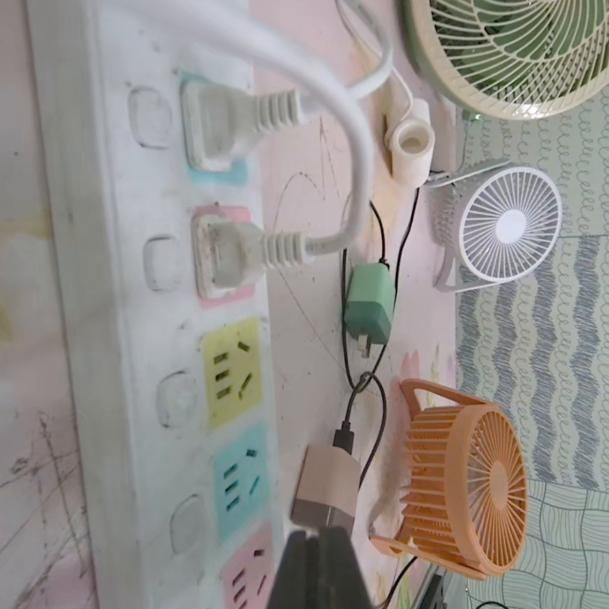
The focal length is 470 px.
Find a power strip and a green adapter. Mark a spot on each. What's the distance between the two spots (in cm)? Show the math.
Power strip: pixel (169, 352), depth ≈ 15.5 cm
Green adapter: pixel (369, 309), depth ≈ 33.7 cm
Gap across the image ≈ 8.7 cm
Depth gap = 33.7 − 15.5 = 18.2 cm
Straight-line distance = √(gap across the image² + depth gap²) = √(8.7² + 18.2²) = 20.2 cm
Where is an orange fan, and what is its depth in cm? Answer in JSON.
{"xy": [462, 529], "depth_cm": 37.1}
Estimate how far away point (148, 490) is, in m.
0.15
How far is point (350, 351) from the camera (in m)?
0.36
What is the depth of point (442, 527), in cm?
38.5
